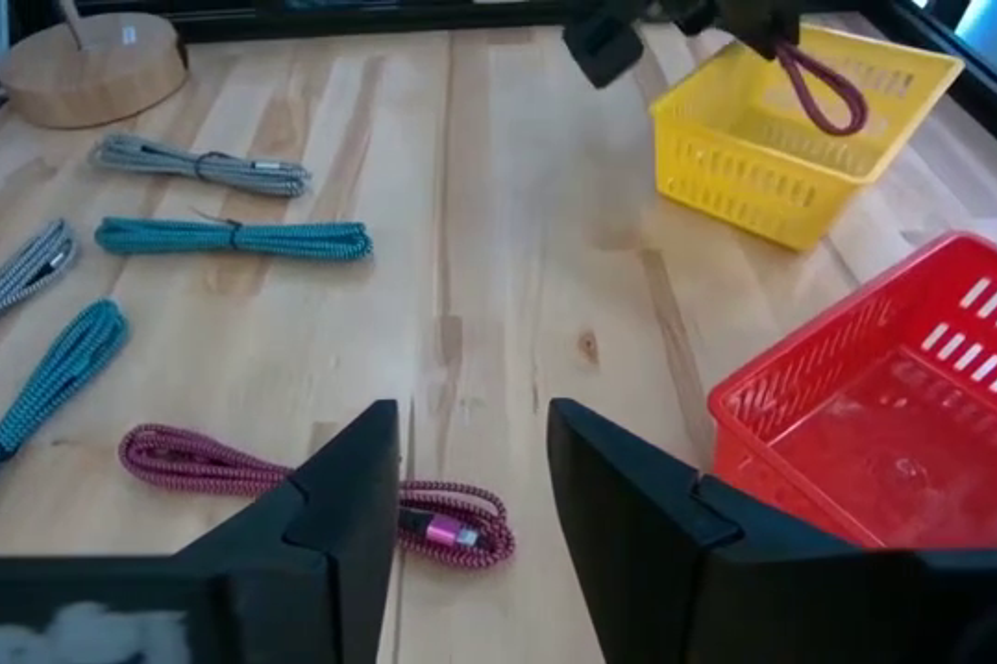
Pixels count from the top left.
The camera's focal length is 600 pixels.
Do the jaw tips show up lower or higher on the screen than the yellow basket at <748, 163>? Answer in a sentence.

The jaw tips are lower in the image.

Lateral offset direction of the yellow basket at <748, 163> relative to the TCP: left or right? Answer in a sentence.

With the gripper as reference, the yellow basket at <748, 163> sits to the right.

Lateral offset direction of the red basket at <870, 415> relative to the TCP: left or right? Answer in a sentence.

With the gripper as reference, the red basket at <870, 415> sits to the right.

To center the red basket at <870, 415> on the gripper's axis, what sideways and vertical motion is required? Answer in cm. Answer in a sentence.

The alignment correction needed for the red basket at <870, 415> in gripper coordinates is 17.3 centimetres to the right and 6.5 centimetres down.

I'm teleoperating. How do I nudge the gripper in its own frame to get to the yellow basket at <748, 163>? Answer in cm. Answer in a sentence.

The TCP reaches the yellow basket at <748, 163> after a tool-frame translation of 15.3 centimetres to the right, 2.8 centimetres up and 22.3 centimetres forward.

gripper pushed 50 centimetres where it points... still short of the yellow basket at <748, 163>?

no

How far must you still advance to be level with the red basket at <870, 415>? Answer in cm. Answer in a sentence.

Ignoring sideways offset, the red basket at <870, 415> is ahead of the fingertips along the tool axis by 12.5 centimetres.

